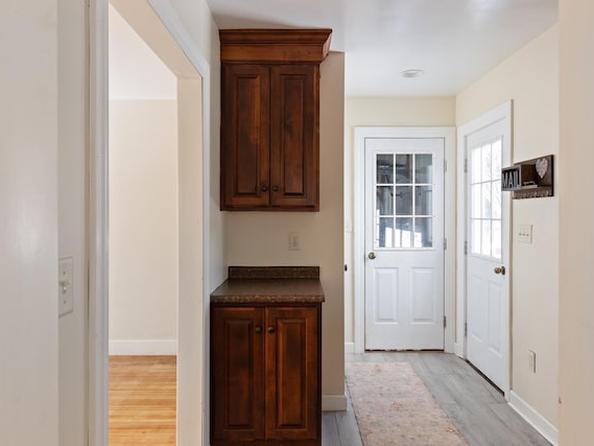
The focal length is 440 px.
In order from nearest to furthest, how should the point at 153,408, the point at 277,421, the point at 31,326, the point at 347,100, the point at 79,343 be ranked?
the point at 31,326
the point at 79,343
the point at 277,421
the point at 153,408
the point at 347,100

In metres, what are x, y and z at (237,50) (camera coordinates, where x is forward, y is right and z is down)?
(2.74, -0.36, -1.06)

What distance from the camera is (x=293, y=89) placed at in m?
2.76

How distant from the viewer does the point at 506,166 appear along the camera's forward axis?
3.27m

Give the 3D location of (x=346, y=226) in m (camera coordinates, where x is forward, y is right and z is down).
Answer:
(4.24, 0.47, 0.03)

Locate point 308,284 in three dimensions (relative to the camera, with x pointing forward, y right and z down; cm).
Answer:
(279, 7, 39)

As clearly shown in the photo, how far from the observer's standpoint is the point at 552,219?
2.63 meters

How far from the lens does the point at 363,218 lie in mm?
4246

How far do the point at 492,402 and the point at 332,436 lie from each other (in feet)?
4.22

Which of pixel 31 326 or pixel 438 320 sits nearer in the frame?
pixel 31 326

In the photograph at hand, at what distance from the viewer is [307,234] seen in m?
3.05

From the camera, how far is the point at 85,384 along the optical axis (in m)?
1.07

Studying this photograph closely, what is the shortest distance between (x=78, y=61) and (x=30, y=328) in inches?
26.8

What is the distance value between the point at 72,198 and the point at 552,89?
2.71 meters

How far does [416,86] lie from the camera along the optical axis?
152 inches

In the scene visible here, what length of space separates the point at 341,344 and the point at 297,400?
0.76m

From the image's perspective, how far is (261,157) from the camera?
9.08 ft

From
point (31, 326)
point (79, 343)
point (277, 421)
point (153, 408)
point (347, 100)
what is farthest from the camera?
point (347, 100)

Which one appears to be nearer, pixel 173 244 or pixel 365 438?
pixel 365 438

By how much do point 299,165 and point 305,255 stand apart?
643 mm

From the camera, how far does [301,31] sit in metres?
2.70

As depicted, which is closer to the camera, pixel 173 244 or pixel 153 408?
pixel 153 408

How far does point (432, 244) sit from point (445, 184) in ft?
1.95
